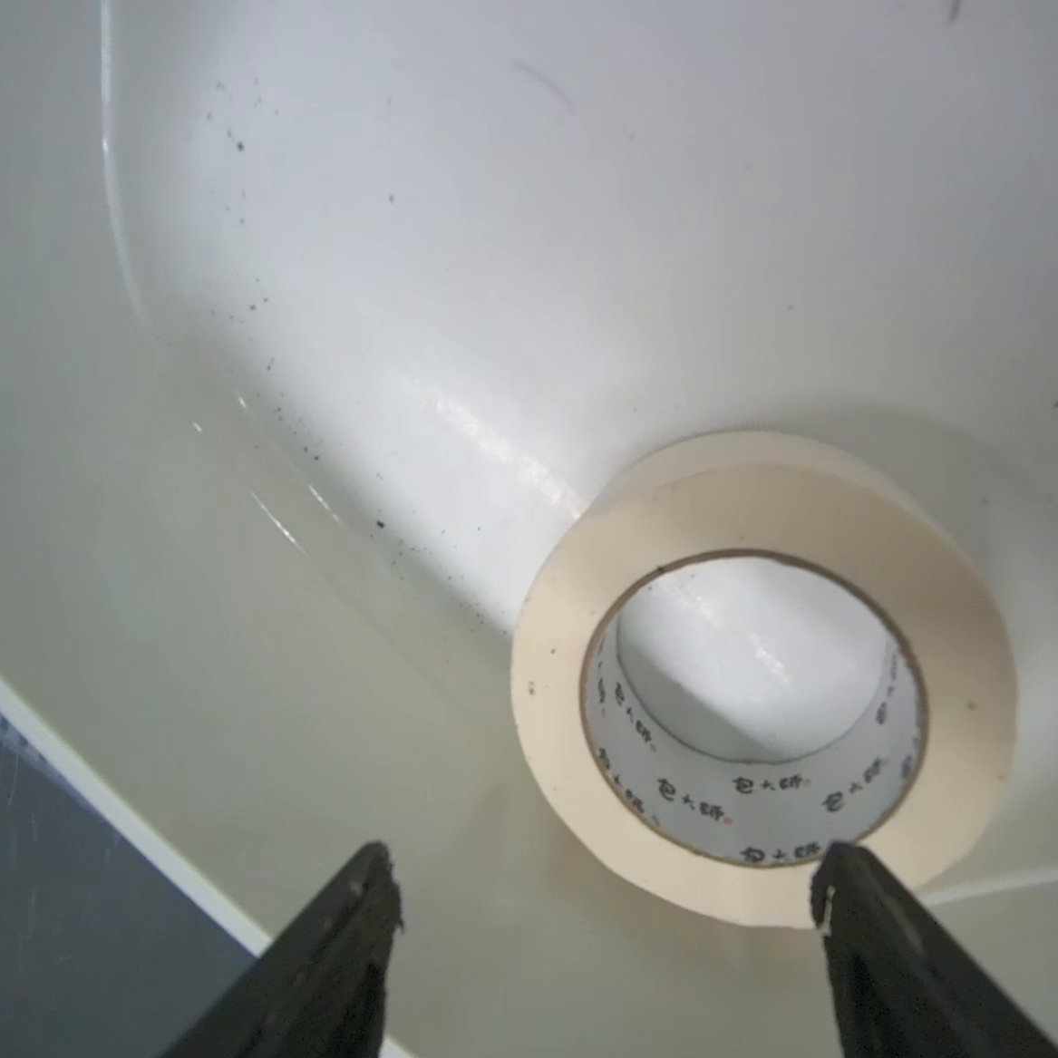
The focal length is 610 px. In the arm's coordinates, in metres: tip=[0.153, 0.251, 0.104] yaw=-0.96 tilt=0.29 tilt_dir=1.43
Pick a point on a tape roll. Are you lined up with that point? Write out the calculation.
Tape roll: at (553, 698)
Where the gripper would land: (683, 640)
Offset right in the picture: about -0.028 m
Offset up in the picture: about -0.002 m
Picture right, in the arm's axes = (cos(yaw), sin(yaw)) = (cos(-0.96), sin(-0.96)) = (0.574, -0.819)
Picture up, in the arm's axes = (-sin(yaw), cos(yaw)) = (0.819, 0.574)
Move = offset right * picture right + offset up * picture up = -0.028 * (0.574, -0.819) + (-0.002) * (0.819, 0.574) = (-0.018, 0.022) m
Target = tip + move = (0.153, 0.251) + (-0.018, 0.022) = (0.135, 0.273) m
Length of the move = sqrt((-0.018)^2 + 0.022^2) = 0.028 m
Lined up (within 0.02 m)? 0.028 >= 0.02, so no
